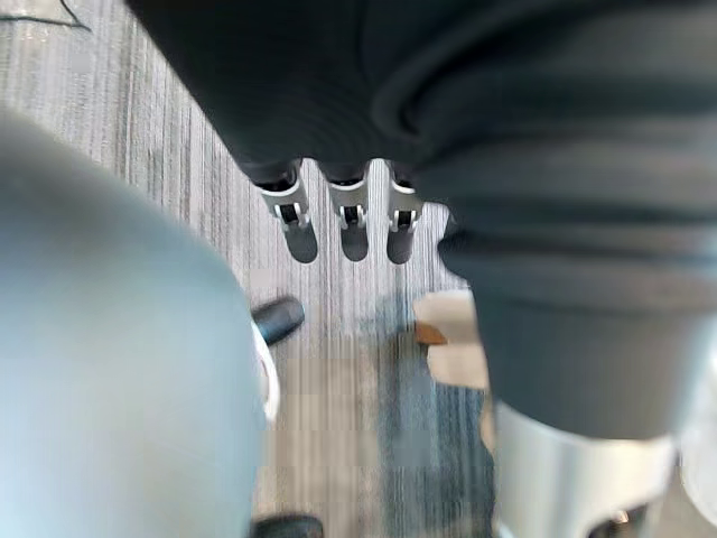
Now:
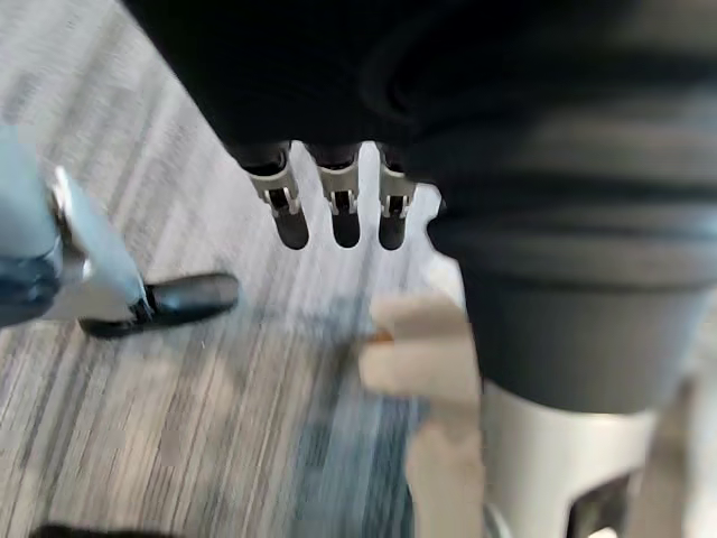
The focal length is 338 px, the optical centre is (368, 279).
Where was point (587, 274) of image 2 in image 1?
on the gripper
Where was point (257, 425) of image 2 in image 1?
[343, 415]
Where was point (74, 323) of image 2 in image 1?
hidden
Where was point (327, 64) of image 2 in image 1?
on the gripper
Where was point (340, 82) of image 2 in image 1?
on the gripper
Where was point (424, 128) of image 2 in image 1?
on the gripper
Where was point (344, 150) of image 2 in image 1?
on the gripper
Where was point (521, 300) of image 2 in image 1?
on the gripper
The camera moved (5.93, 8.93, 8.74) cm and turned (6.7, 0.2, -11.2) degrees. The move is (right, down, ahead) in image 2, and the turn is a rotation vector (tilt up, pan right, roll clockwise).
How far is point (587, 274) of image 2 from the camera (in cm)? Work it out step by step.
In image 1: it moves with the camera, so can't triangulate
Estimated depth: about 5.8 cm
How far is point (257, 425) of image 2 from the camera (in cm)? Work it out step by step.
In image 1: (343, 415)
Lens distortion: small
Without the rotation = (343, 415) rotated by (-6.7, -0.2, 11.2) degrees = (309, 455)
Parallax in x = 309 - 257 = 52 px
Pixels from centre = 309 - 368 = -59 px
Depth = (focal length * move right - pixels from centre * move ahead) / parallax = (338 * 5.93 - (-59) * 8.74) / 52 = (2004.34 - (-515.66)) / 52 = 2520 / 52 = 48.5 cm
